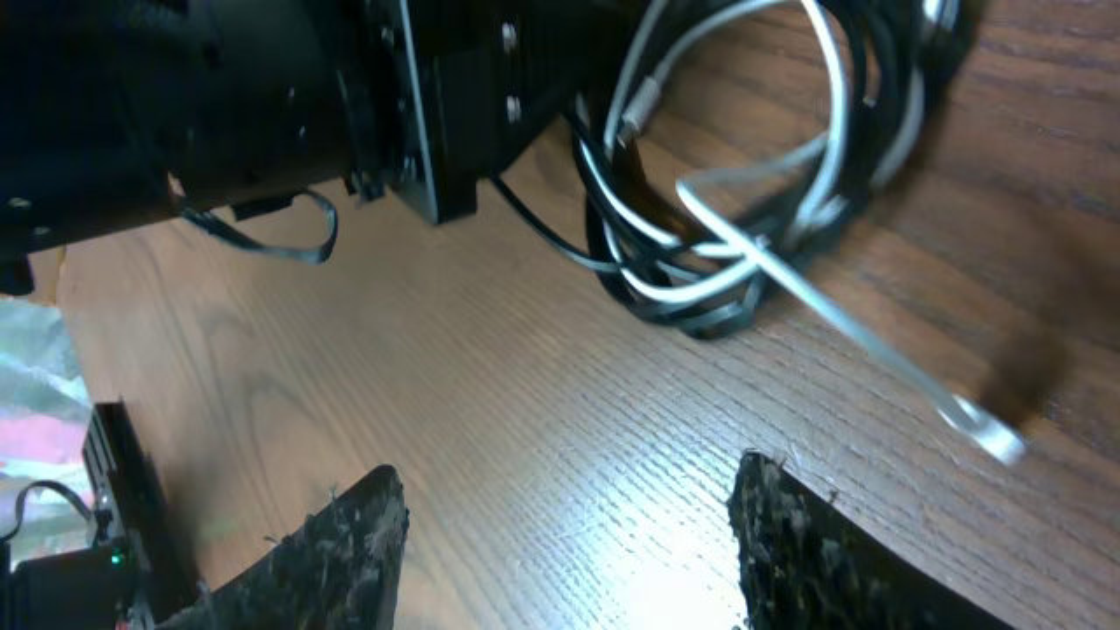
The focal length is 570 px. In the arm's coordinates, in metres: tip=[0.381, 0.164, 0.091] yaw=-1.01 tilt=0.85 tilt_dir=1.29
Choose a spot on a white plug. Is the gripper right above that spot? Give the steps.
White plug: at (984, 431)
Spot straight below the gripper: (753, 470)
Error right in the image ≈ 0.058 m
Error up in the image ≈ 0.014 m
Image right, in the arm's axes = (cos(yaw), sin(yaw)) = (cos(-1.01), sin(-1.01)) = (0.532, -0.847)
Image up, in the arm's axes = (-sin(yaw), cos(yaw)) = (0.847, 0.532)
Move = error right × image right + error up × image up = 0.058 × (0.532, -0.847) + 0.014 × (0.847, 0.532) = (0.043, -0.042) m
New position = tip + move = (0.381, 0.164) + (0.043, -0.042) = (0.424, 0.122) m
Length of the move = √(0.043² + (-0.042)²) = 0.060 m
Lined up (within 0.02 m)? 0.060 ≥ 0.02, so no
